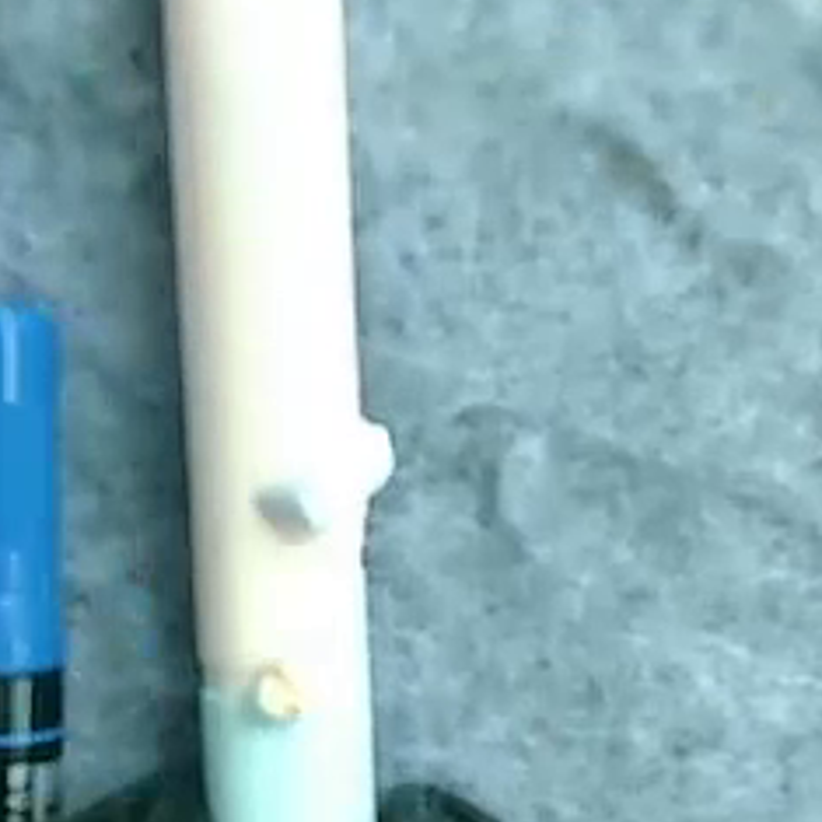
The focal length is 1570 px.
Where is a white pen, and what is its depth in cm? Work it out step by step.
Pixel: (288, 456)
Endpoints: (194, 521), (365, 512)
Apparent size = √((365 − 194)² + (521 − 512)²) = 171 px
True size ≈ 1.2 cm
Depth = focal length × true size / apparent size = 1570 × 1.2 / 171 = 11.0 cm
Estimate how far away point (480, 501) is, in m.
0.12
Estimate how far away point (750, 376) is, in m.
0.12
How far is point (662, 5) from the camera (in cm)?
11.5
